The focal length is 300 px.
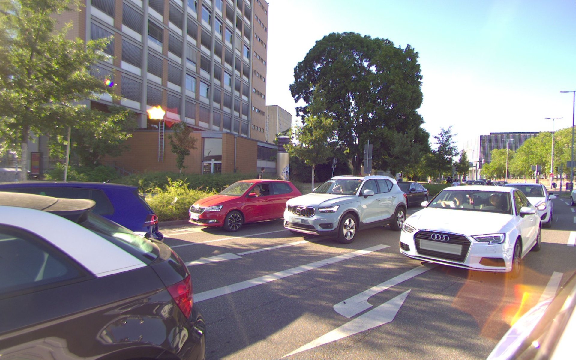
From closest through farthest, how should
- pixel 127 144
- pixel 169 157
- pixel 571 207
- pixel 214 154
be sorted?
1. pixel 571 207
2. pixel 127 144
3. pixel 169 157
4. pixel 214 154

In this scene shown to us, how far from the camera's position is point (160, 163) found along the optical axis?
94.1 ft

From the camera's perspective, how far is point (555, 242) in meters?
7.04

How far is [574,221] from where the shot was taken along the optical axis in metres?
10.9

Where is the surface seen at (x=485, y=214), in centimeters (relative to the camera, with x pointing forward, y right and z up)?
(492, 333, -61)

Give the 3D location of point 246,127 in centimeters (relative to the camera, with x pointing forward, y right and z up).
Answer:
(5861, -734, 935)

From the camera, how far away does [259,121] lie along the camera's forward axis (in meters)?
63.9

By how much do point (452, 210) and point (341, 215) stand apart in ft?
7.55

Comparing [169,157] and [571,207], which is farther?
[169,157]

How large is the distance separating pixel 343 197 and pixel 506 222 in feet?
10.8

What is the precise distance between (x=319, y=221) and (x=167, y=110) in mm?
35214

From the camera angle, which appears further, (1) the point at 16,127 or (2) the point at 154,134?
(2) the point at 154,134

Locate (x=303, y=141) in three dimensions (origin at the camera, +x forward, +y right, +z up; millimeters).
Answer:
(15591, 991, 1749)

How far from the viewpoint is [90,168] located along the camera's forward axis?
24251mm

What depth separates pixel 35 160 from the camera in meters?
24.1

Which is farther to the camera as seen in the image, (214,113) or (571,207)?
(214,113)

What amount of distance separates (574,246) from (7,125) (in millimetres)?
13424

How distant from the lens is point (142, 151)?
2911cm

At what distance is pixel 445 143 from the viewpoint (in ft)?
105

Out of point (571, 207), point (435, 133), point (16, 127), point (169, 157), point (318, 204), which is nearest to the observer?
point (318, 204)

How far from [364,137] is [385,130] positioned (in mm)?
2575

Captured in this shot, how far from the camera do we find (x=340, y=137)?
114 ft

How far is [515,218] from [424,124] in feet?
119
